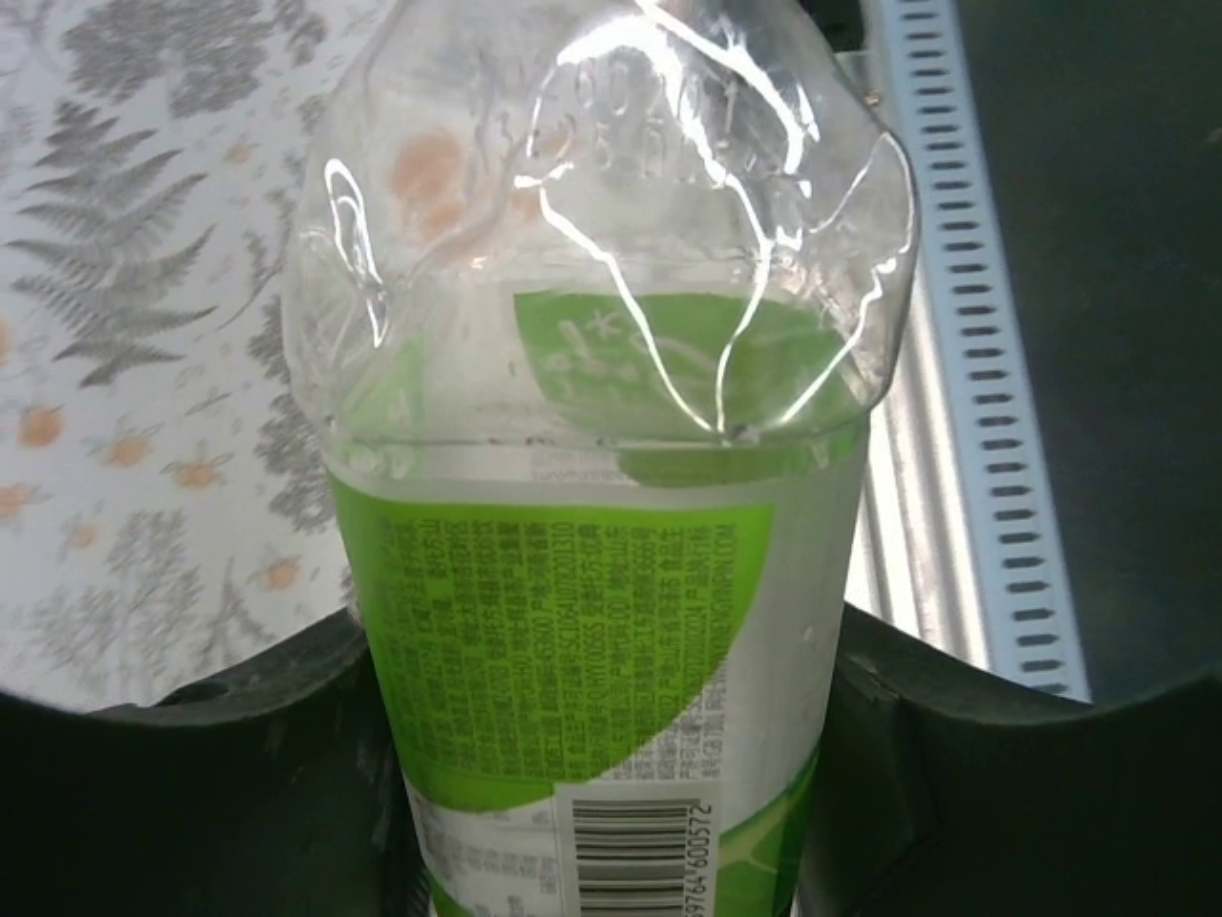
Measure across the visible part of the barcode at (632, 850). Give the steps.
Physical size ≈ 1.5 cm
Edges: (569, 850), (715, 850)
Size in the image = 715 − 569 = 146 px
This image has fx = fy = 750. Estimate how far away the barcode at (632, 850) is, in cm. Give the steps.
Depth = focal length × physical size / size in the image = 750 × 1.5 / 146 = 7.7 cm
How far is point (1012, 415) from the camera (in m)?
0.35
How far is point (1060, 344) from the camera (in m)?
0.36
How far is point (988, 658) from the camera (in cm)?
32.8
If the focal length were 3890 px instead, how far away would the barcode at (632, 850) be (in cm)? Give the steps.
Depth = focal length × physical size / size in the image = 3890 × 1.5 / 146 = 40.0 cm
